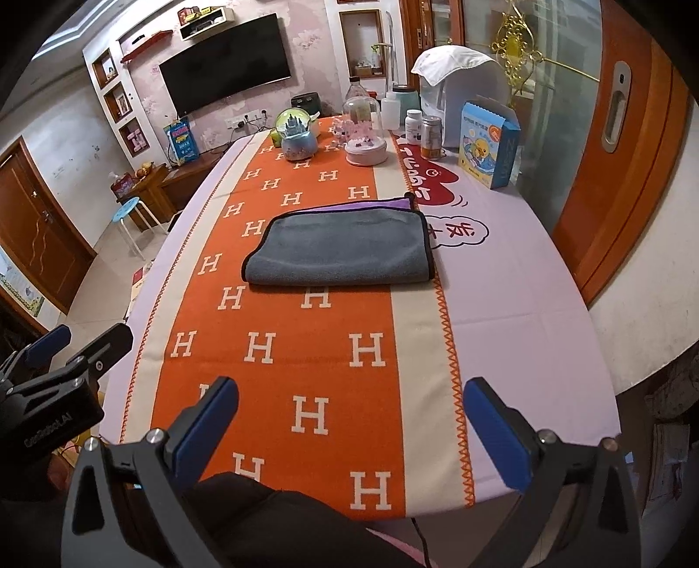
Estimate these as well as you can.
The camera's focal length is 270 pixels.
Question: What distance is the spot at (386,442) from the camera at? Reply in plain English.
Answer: Somewhere near 267 mm.

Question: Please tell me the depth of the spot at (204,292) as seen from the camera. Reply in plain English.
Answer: Somewhere near 433 mm.

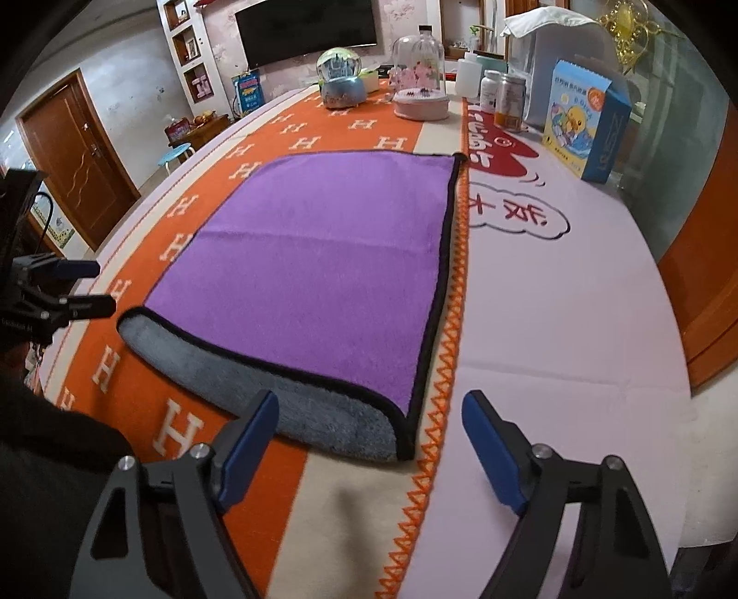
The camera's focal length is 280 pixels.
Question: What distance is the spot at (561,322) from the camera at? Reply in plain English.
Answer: Somewhere near 185 mm.

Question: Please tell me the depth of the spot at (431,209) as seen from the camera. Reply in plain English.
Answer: Somewhere near 252 mm.

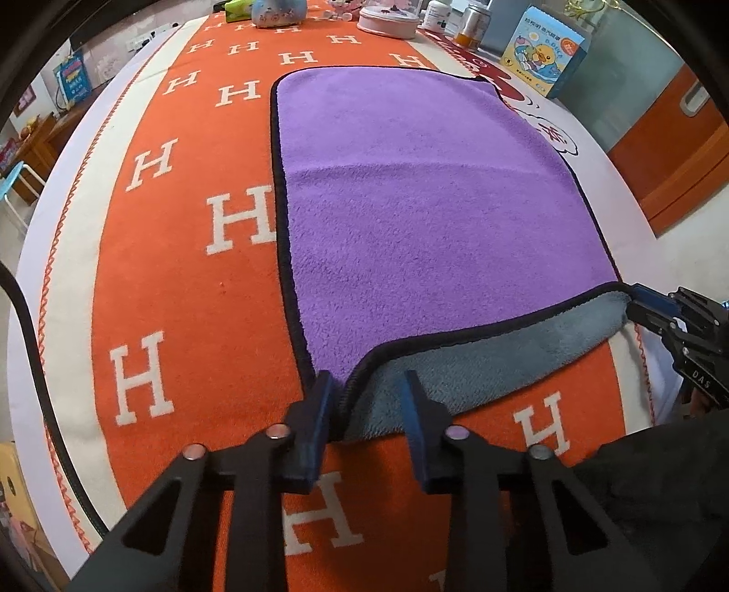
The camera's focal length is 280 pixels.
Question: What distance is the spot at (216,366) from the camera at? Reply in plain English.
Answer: Somewhere near 128 mm.

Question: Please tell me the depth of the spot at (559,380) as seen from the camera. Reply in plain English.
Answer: Somewhere near 153 mm.

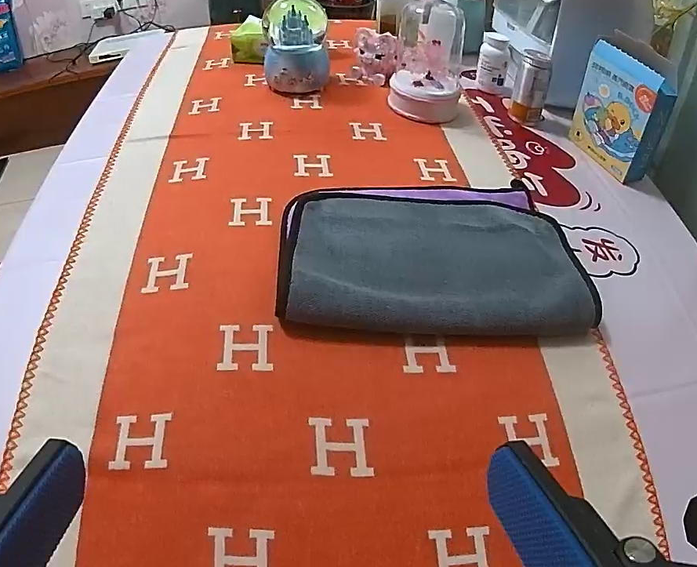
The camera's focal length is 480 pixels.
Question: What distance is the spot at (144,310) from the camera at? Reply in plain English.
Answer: Somewhere near 407 mm.

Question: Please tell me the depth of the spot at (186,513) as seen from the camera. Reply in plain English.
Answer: Somewhere near 291 mm.

